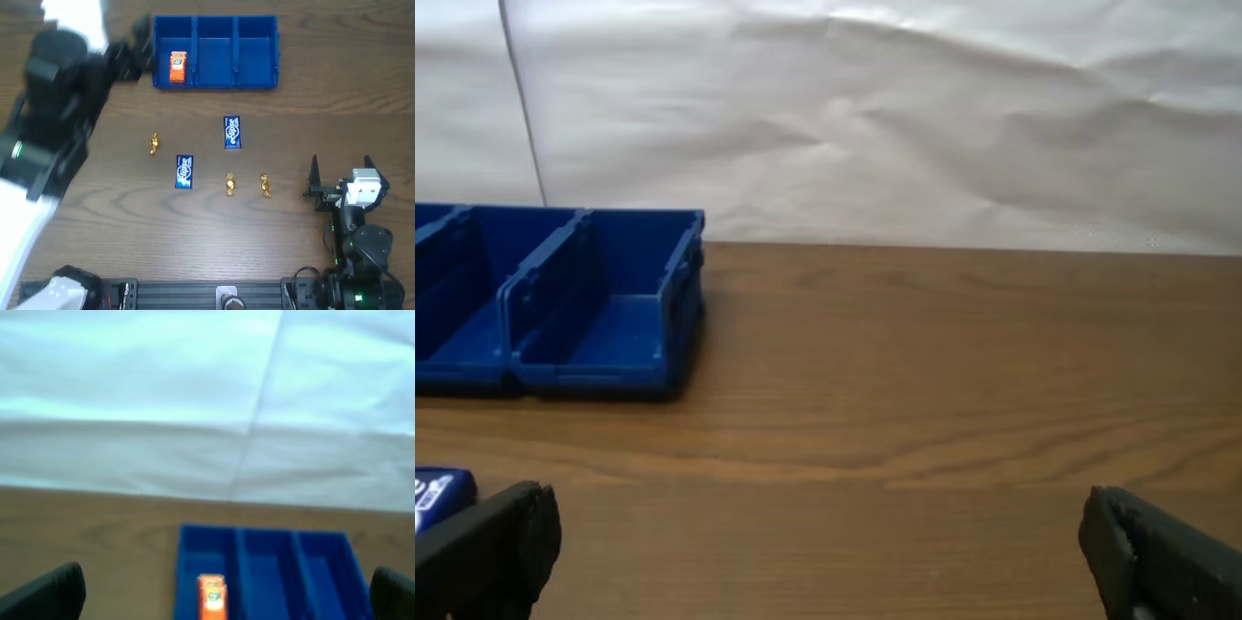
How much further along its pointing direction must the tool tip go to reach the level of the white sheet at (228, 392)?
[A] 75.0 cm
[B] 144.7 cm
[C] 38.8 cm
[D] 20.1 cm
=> C
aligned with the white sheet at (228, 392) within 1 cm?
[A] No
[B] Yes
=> A
